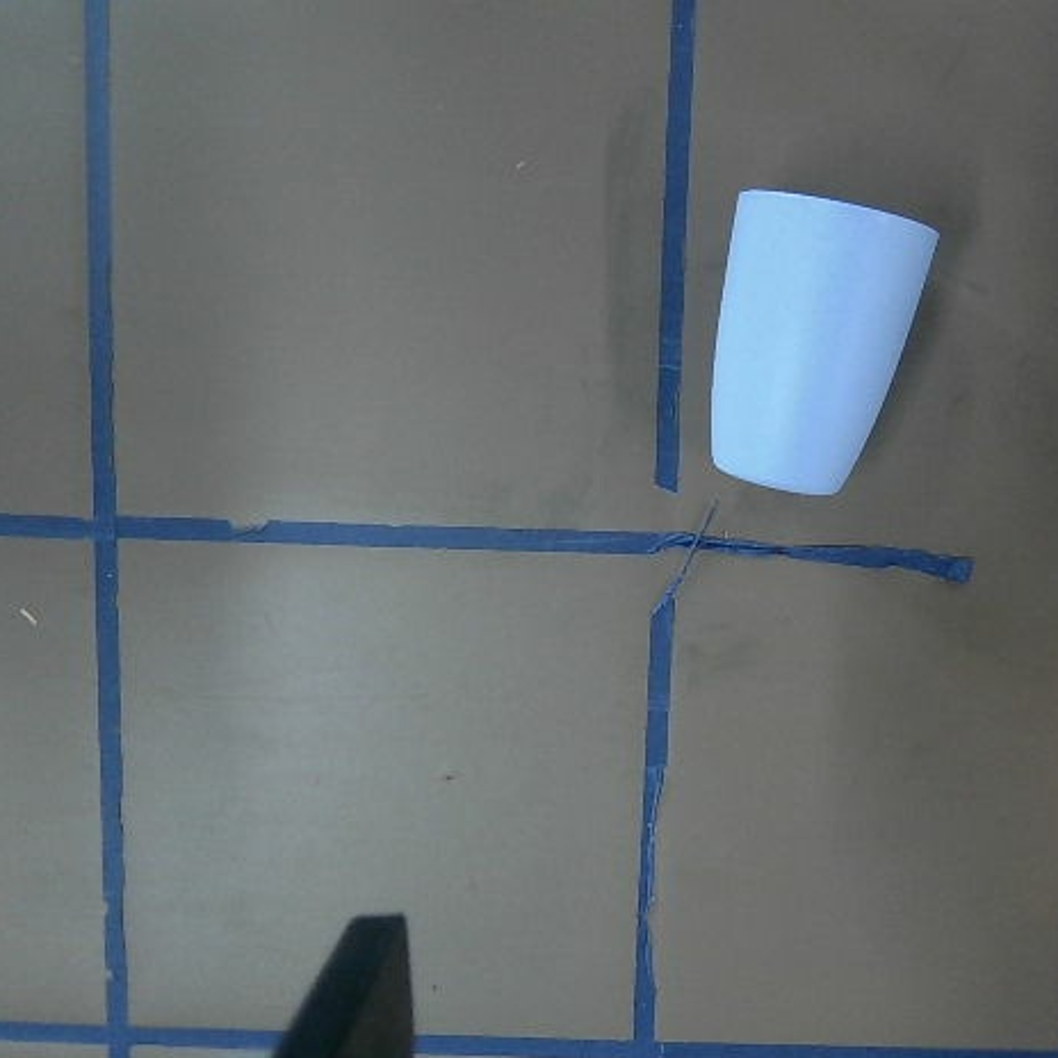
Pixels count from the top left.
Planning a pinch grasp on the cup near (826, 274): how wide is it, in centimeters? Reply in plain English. To fit around the cup near (826, 274), the fingers should spread 7.0 centimeters.
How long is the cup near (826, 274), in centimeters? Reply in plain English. The longest side of the cup near (826, 274) is approximately 10.6 centimeters.
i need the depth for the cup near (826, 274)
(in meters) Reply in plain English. Measured from the camera, the cup near (826, 274) is 0.385 meters away.
